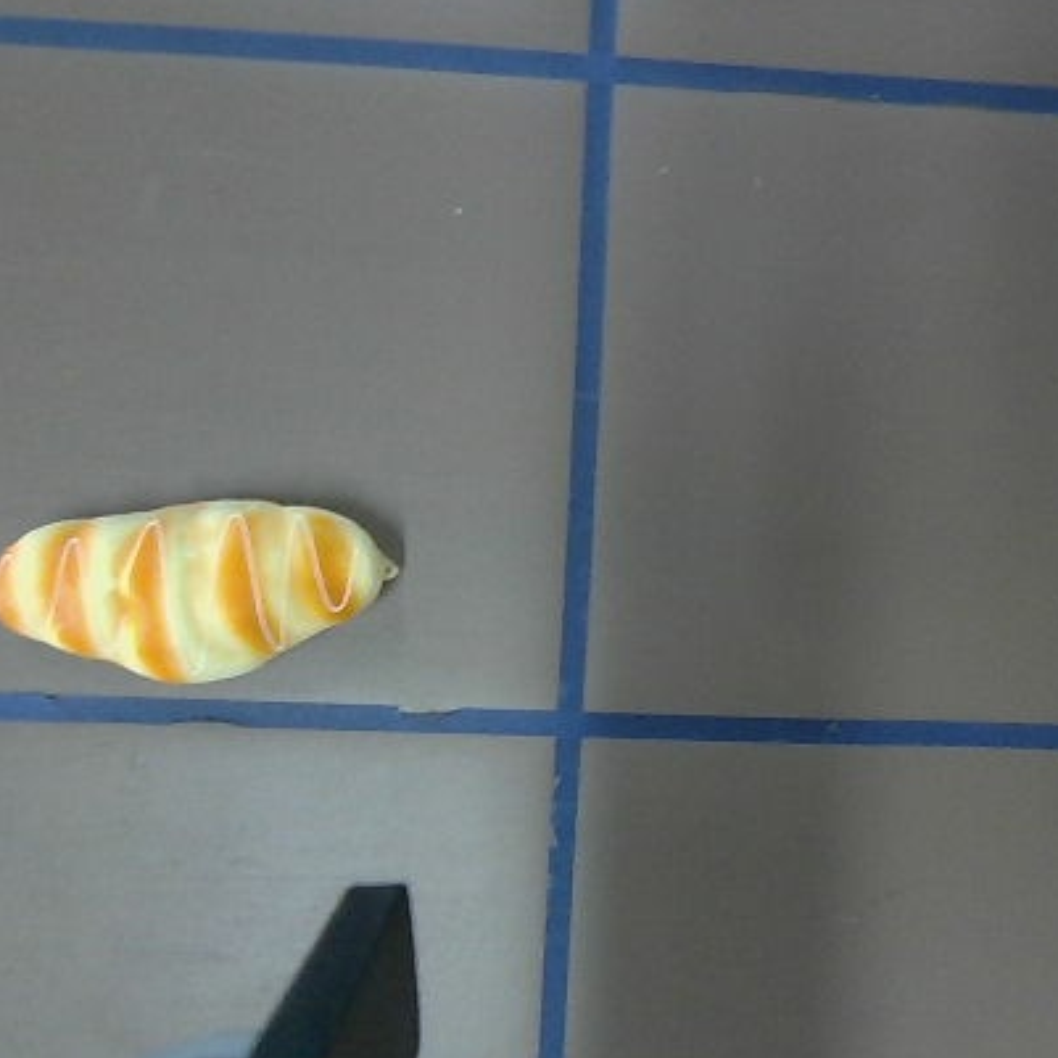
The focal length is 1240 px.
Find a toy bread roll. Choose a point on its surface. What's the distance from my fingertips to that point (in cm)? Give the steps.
Where the fingertips would meet: at (783, 915), depth ≈ 15.9 cm
Toy bread roll: at (191, 589), depth ≈ 41.6 cm
Forward = object depth - fingertip depth = 41.6 - 15.9 = 25.7 cm
Right of the fingertips ≈ -18.1 cm
Down from the fingertips ≈ -4.7 cm
Total distance = √(forward² + right² + down²) = √(25.7² + (-18.1)² + (-4.7)²) = 31.8 cm
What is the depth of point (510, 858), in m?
0.470
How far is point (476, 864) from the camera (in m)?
0.469
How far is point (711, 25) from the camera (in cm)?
44.9
